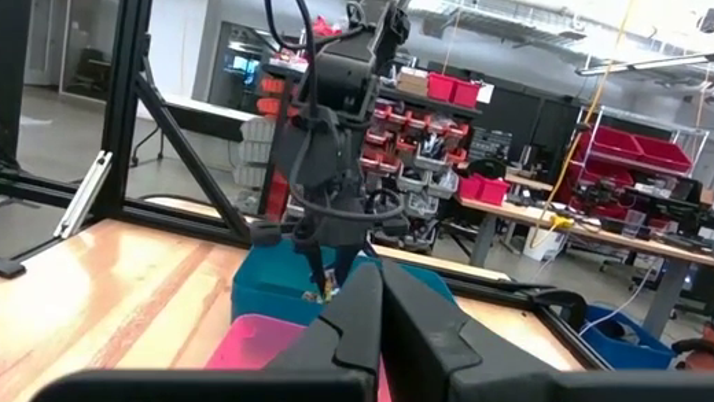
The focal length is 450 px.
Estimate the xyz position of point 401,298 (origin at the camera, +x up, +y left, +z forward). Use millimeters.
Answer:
(-18, -8, 82)

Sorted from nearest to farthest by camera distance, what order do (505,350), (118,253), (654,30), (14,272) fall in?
(505,350)
(14,272)
(118,253)
(654,30)

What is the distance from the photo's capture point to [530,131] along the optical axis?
3.988 meters

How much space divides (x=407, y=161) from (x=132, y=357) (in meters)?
1.943

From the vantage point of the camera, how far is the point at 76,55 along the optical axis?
14.214ft

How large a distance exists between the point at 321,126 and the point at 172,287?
11.04 inches

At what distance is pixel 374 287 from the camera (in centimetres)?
8.7

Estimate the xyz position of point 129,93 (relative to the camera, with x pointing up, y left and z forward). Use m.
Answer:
(0.160, 0.341, 0.642)

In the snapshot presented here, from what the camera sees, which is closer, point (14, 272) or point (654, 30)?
point (14, 272)

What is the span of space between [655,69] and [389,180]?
3.770 meters

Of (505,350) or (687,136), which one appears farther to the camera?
(687,136)

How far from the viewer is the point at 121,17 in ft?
2.035

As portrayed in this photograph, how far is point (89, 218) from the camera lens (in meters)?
0.652

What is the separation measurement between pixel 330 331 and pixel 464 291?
2.304ft

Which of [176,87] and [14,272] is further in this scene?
[176,87]

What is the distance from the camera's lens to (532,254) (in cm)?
348.4

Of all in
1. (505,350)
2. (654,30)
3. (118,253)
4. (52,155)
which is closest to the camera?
(505,350)

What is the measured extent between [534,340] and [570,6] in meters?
4.517

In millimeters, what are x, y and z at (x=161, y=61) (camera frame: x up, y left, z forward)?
(1408, 1973, 4338)

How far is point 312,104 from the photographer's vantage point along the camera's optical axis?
1.323 ft

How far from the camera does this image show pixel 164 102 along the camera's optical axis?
0.664 metres

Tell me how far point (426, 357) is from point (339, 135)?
0.363 metres

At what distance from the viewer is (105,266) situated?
1.722 ft
